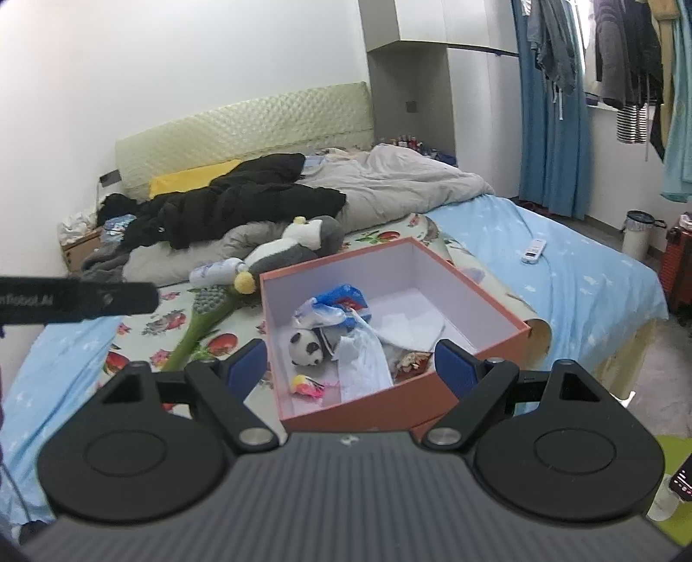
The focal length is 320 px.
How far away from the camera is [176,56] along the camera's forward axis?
1.612m

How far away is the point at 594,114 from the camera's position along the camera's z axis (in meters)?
1.624

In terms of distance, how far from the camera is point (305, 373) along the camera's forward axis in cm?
49.1

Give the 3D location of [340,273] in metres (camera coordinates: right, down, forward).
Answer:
(-0.023, 0.014, 0.617)

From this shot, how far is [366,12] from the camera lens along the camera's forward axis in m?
1.737

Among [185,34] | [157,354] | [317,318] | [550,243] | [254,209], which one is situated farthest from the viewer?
[185,34]

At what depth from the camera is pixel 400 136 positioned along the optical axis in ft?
7.589

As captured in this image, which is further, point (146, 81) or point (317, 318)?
point (146, 81)

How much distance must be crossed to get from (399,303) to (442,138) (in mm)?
1886

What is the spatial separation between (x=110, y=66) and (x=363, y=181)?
6.778 ft

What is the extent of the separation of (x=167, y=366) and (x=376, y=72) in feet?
7.523

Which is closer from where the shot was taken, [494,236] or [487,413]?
[487,413]

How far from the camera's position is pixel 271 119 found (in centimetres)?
194.4

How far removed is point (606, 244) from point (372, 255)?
80.24 inches

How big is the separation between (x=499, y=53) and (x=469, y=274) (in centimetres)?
224.2

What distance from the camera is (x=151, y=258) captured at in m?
0.883

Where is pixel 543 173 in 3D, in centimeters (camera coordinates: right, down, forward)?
(156.1, -75.7, 220.6)

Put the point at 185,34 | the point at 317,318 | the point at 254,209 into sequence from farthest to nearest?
the point at 185,34 → the point at 254,209 → the point at 317,318

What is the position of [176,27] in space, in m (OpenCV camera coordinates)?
(-1.222, -1.666, 1.516)

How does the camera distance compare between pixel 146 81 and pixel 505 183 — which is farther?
pixel 505 183

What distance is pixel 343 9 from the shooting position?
6.049ft

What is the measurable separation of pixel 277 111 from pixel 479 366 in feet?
7.216

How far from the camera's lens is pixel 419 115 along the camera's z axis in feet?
7.462
